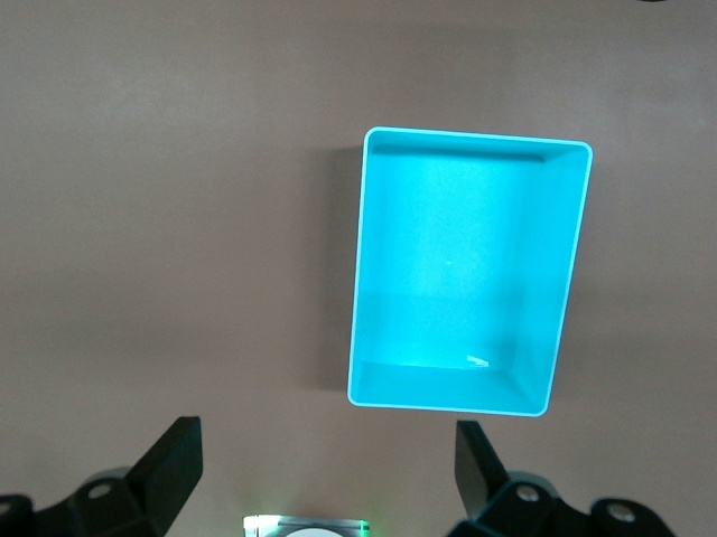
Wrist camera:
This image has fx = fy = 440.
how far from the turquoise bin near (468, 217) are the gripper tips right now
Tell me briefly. Around 44.4 cm to the turquoise bin near (468, 217).
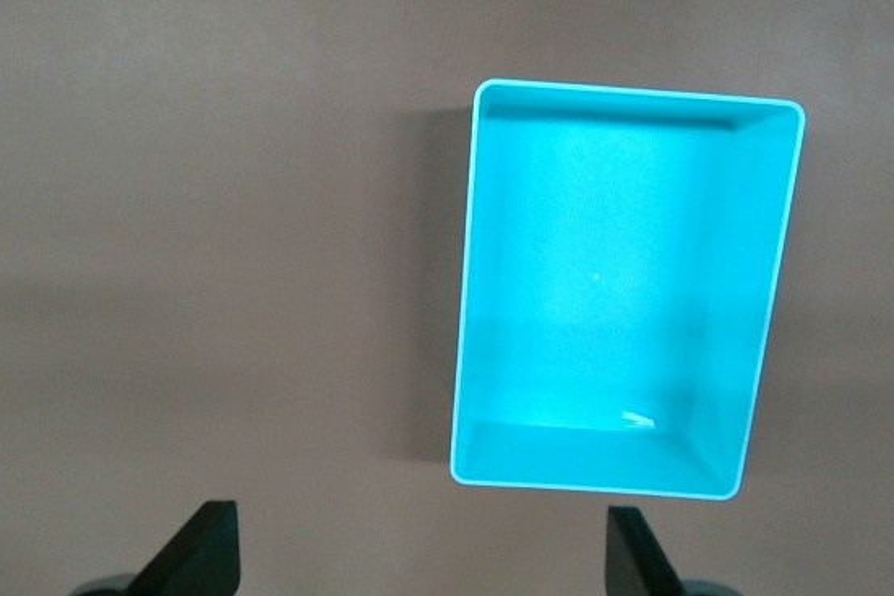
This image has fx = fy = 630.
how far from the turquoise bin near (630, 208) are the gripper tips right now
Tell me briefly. Around 44.5 cm to the turquoise bin near (630, 208).
